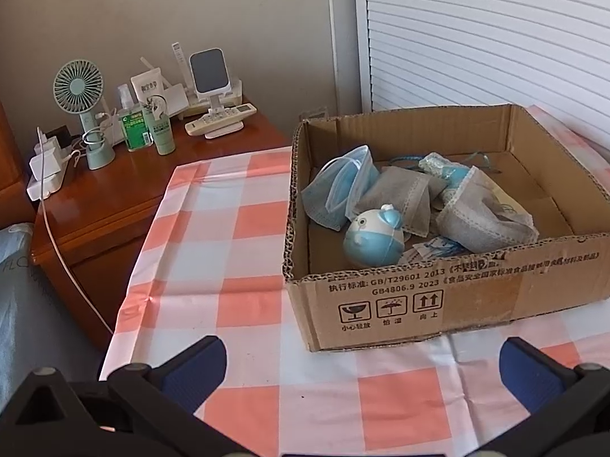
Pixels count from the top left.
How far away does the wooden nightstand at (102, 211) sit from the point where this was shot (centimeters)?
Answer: Looks like 55.2 cm.
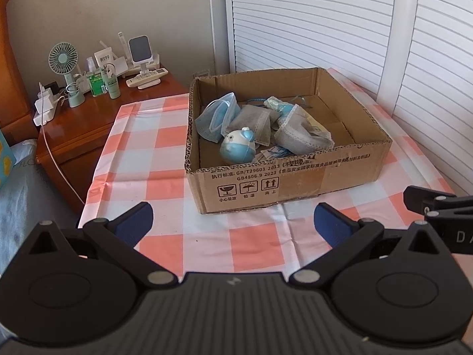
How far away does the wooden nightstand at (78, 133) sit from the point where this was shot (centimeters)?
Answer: Looks like 54.6 cm.
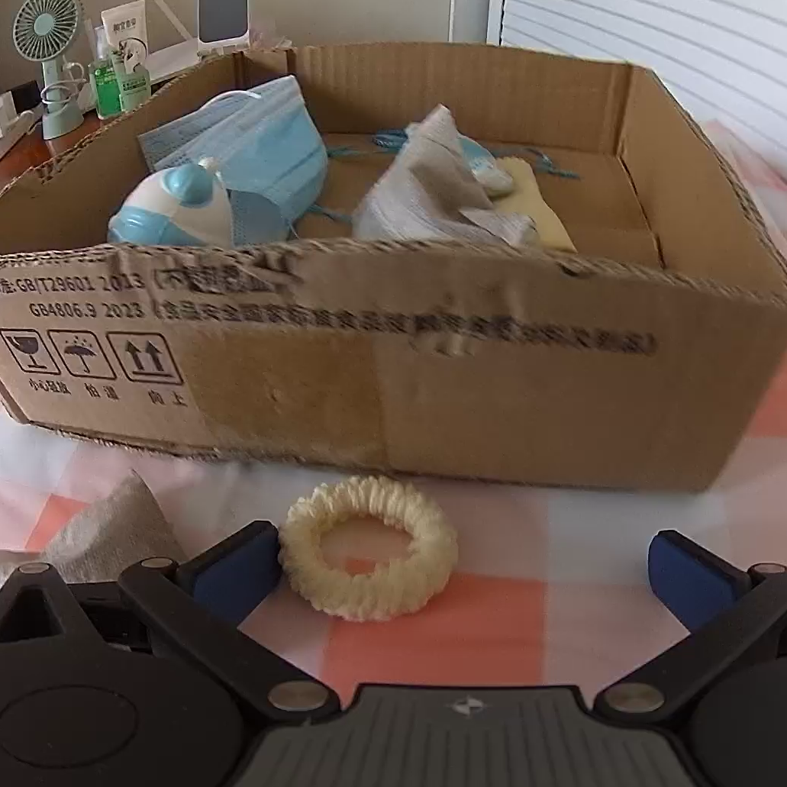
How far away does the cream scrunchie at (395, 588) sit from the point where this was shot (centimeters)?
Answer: Looks like 13.2 cm.
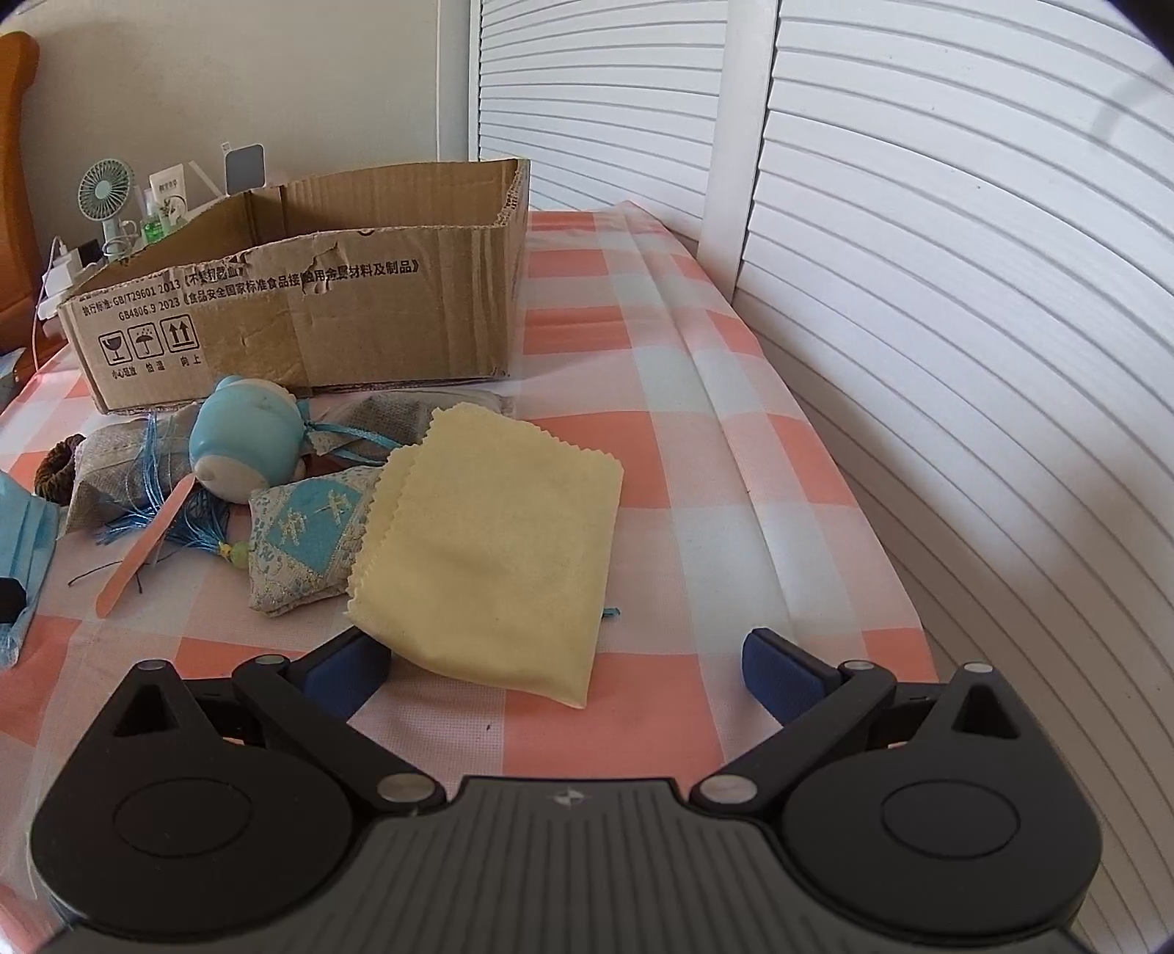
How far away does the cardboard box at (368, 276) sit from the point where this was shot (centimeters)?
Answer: Looks like 20.0 cm.
